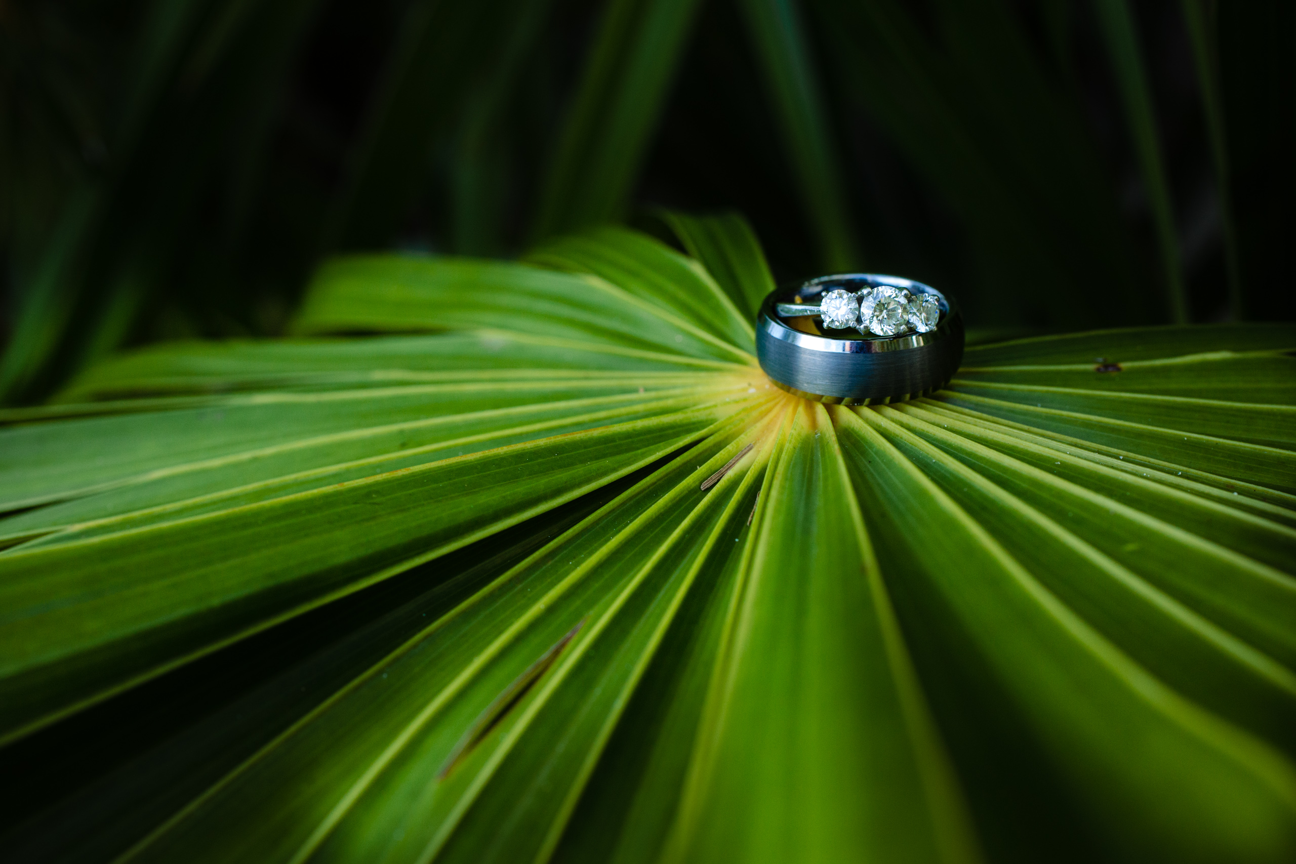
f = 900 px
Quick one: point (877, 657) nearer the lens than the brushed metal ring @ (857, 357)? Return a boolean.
True

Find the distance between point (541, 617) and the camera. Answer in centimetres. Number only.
8.8

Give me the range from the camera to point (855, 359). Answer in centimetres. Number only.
10.4

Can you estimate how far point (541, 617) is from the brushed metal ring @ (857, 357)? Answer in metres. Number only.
0.046

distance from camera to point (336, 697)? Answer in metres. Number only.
0.085

